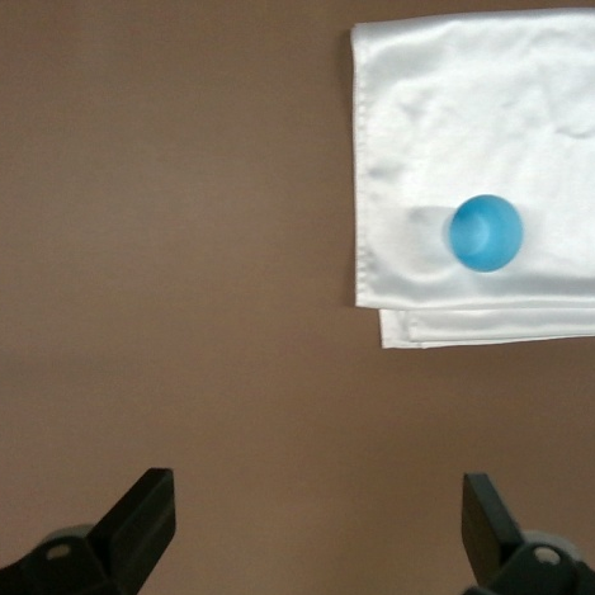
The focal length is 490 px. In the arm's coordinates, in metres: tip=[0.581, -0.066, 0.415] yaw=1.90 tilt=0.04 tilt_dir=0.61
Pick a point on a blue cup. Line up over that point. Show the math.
Blue cup: at (486, 234)
Going straight down, the gripper lands at: (338, 319)
Error right in the image ≈ 0.147 m
Error up in the image ≈ 0.093 m
Image right, in the arm's axes = (cos(yaw), sin(yaw)) = (cos(1.90), sin(1.90)) = (-0.323, 0.946)
Image up, in the arm's axes = (-sin(yaw), cos(yaw)) = (-0.946, -0.323)
Move = error right · image right + error up · image up = 0.147 · (-0.323, 0.946) + 0.093 · (-0.946, -0.323) = (-0.135, 0.109) m
New position = tip + move = (0.581, -0.066) + (-0.135, 0.109) = (0.446, 0.043) m
Length of the move = √((-0.135)² + 0.109²) = 0.174 m
Lined up before the move (within 0.02 m)? 0.174 ≥ 0.02, so no
